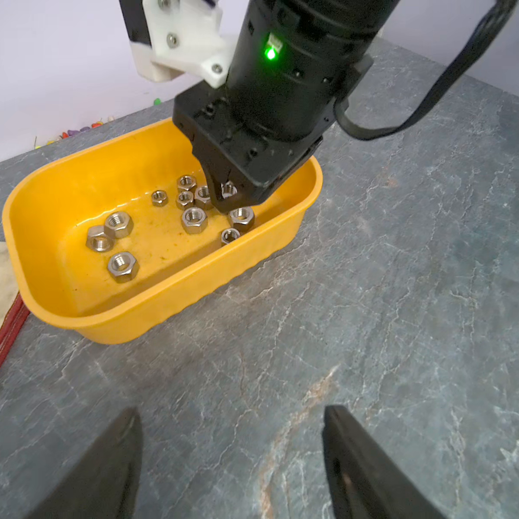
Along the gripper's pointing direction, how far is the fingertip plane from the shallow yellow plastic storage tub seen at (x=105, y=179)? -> approximately 23.0 centimetres
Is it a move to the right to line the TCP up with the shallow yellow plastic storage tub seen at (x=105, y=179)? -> nope
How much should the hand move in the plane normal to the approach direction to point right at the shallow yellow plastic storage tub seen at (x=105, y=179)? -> left: 12.3 centimetres, then up: 2.0 centimetres
